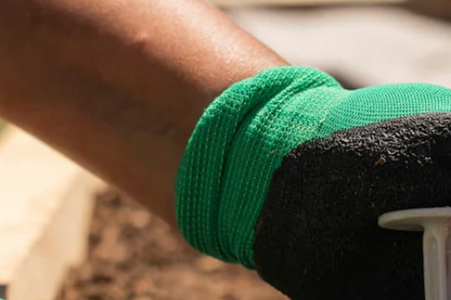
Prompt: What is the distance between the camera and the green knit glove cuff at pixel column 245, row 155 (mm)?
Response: The camera is 669 mm from the green knit glove cuff at pixel column 245, row 155.

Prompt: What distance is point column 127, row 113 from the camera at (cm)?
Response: I'd say 69.0 cm.

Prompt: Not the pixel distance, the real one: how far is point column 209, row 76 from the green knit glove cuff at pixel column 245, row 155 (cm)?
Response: roughly 3.4 cm

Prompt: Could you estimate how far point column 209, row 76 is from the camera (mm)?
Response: Around 678 mm.

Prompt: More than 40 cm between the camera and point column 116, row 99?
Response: yes

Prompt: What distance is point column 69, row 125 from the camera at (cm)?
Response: Around 70.0 cm.

